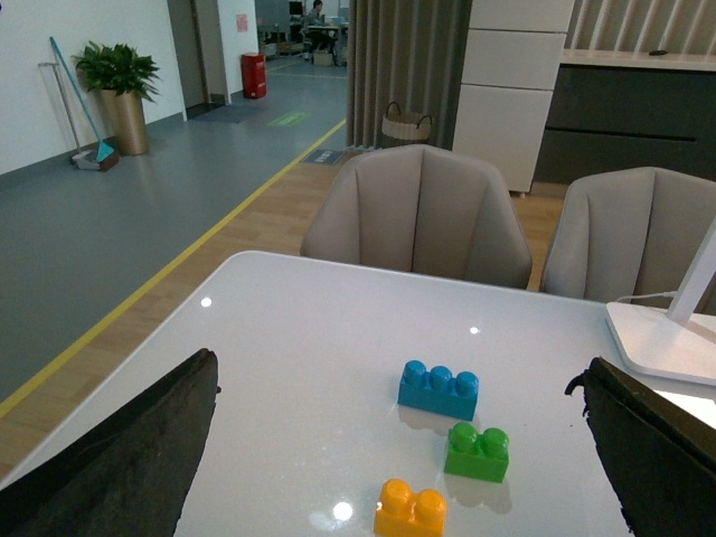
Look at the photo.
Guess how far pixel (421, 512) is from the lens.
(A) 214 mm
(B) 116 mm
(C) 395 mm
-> C
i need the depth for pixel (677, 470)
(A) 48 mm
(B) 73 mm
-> B
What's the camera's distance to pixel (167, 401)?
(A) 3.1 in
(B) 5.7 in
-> A
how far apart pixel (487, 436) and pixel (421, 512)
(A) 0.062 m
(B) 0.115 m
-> B
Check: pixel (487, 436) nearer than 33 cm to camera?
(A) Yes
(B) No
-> B
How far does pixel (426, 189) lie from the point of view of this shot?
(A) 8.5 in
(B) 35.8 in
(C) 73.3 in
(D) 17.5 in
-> B
